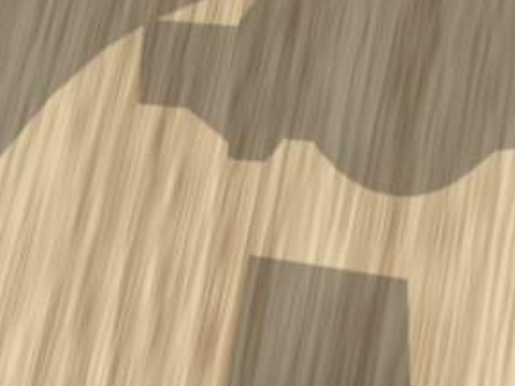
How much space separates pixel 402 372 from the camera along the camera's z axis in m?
0.256

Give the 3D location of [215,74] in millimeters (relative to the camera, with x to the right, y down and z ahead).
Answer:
(-12, -34, 282)

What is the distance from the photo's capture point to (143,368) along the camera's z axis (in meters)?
0.265

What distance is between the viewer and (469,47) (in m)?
0.274

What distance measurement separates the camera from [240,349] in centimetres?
26.3

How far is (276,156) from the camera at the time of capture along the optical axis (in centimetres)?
27.4

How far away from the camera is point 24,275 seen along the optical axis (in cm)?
27.6

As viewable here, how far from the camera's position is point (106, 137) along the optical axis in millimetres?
282

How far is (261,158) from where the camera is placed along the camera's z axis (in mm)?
274

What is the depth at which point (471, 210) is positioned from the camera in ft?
0.864
